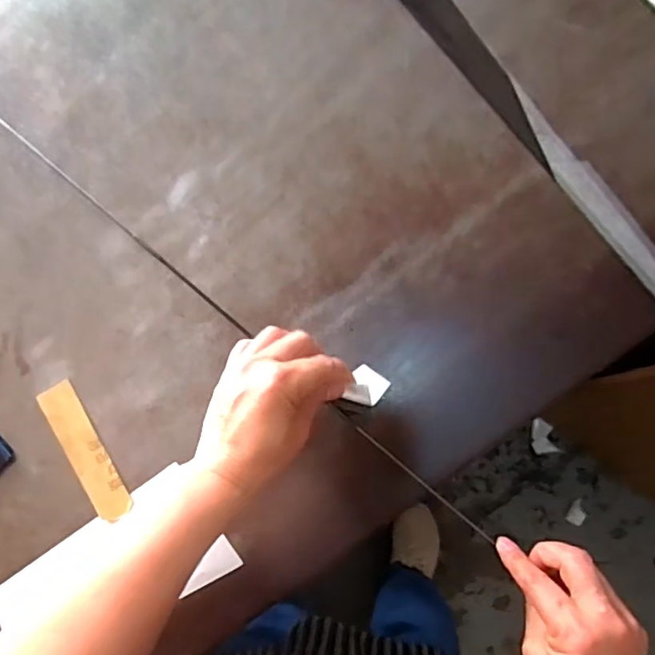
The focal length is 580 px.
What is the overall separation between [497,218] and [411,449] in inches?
7.22

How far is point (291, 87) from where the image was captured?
496 millimetres

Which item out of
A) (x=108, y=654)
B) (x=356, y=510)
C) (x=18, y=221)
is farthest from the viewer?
(x=18, y=221)

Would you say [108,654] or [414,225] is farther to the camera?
[414,225]

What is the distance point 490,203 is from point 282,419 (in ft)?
0.770

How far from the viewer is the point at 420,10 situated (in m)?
0.496

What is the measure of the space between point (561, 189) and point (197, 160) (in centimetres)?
27.9

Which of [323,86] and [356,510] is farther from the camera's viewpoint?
[323,86]

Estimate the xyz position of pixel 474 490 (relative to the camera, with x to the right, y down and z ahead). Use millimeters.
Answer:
(304, 346, 1232)

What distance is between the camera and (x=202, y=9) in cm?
50.9

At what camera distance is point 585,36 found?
486 mm

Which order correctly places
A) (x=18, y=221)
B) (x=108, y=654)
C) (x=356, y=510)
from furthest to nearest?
1. (x=18, y=221)
2. (x=356, y=510)
3. (x=108, y=654)

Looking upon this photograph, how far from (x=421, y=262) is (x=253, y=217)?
0.136 metres

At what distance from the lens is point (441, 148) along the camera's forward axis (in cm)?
48.0

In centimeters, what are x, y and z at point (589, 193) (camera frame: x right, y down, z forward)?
(18.6, -9.2, 47.1)

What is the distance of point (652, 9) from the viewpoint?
19.53 inches

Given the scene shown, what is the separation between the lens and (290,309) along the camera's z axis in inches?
18.36

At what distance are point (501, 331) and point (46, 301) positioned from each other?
0.371 metres

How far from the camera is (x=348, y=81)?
49.3 cm

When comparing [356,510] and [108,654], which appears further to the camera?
[356,510]

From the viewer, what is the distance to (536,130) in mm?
479

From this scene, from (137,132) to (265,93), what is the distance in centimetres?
11.0

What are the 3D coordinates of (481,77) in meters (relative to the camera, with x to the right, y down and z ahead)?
(0.110, -0.182, 0.486)
